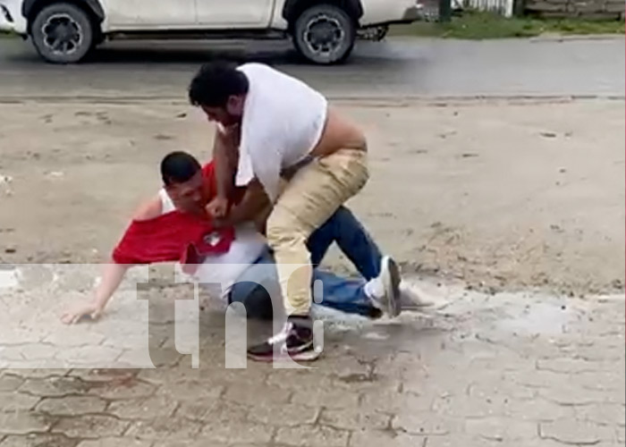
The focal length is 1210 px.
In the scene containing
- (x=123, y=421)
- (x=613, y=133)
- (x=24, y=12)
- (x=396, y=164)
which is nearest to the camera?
(x=613, y=133)

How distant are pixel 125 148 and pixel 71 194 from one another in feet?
4.40

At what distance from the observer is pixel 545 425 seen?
3.72m

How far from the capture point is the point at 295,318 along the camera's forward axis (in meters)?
4.39

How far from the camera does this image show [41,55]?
13070mm

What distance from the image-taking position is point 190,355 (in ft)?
14.5

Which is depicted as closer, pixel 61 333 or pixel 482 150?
pixel 61 333

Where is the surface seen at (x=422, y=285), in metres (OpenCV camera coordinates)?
(0.47, 0.27, 5.19)

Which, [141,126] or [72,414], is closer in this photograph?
[72,414]

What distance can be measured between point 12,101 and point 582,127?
4.83 meters

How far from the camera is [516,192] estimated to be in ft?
22.5

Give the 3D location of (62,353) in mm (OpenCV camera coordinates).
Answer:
(-921, 478, 4426)

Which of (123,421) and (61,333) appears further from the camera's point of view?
(61,333)

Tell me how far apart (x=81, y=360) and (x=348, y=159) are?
1.22m

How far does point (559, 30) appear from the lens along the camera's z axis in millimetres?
16078

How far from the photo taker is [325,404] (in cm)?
394

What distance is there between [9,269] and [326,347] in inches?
69.6

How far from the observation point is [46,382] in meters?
4.18

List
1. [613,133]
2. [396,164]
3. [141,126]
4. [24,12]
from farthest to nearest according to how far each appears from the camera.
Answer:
[24,12], [141,126], [396,164], [613,133]

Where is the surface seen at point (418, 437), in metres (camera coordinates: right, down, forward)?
(0.32, 0.65, 3.67)

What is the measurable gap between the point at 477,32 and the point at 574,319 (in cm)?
1165

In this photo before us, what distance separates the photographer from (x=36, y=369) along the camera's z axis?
4.29 meters

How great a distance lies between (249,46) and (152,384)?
1028cm
